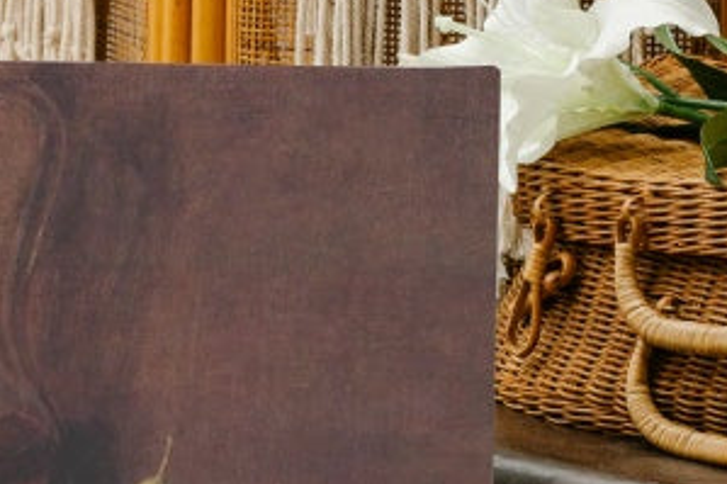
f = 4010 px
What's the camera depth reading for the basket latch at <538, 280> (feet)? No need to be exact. 6
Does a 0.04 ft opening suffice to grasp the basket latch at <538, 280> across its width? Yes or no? No.
